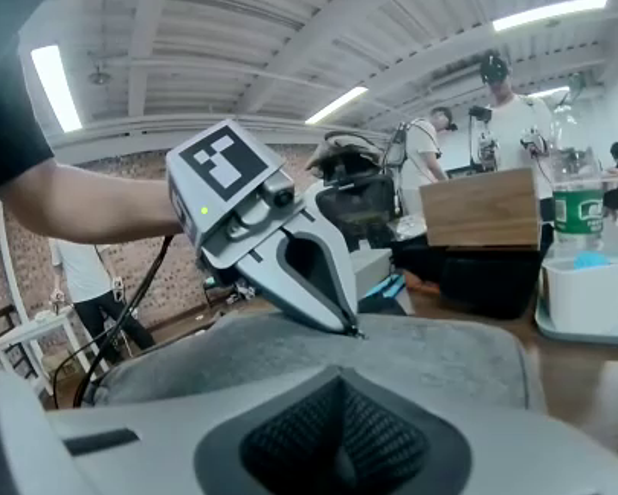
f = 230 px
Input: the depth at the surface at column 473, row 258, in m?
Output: About 0.301 meters.
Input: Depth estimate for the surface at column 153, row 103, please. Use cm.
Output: About 258.4 centimeters.
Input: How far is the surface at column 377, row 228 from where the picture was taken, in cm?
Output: About 132.8 centimeters.
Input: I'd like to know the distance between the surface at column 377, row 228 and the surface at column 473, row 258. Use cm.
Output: About 104.7 centimeters.
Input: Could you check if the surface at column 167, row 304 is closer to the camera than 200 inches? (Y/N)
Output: Y.
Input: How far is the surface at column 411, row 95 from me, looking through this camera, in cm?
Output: About 356.2 centimeters.
